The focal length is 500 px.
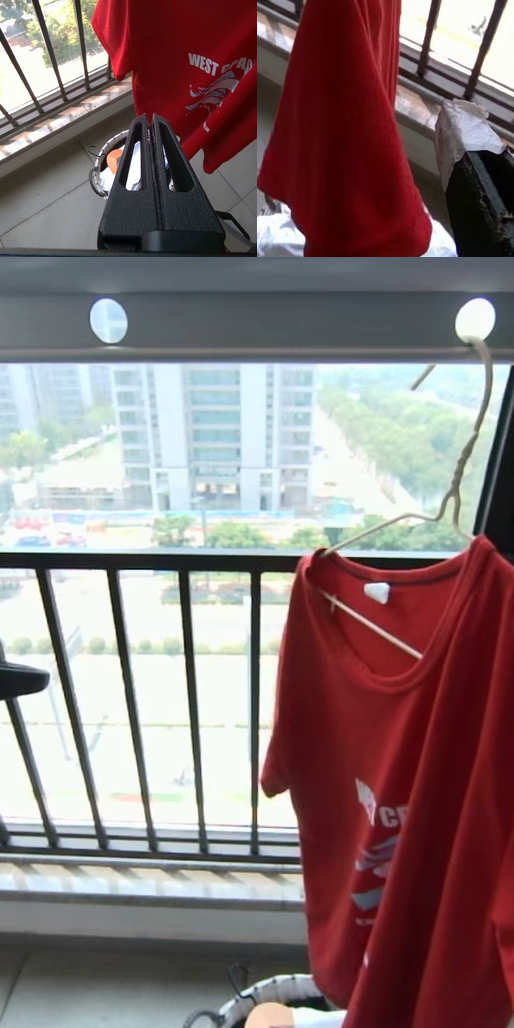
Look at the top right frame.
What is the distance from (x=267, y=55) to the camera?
1.450 metres

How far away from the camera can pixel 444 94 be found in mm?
1278

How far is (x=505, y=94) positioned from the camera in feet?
4.154

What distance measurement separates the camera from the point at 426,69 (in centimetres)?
132.2
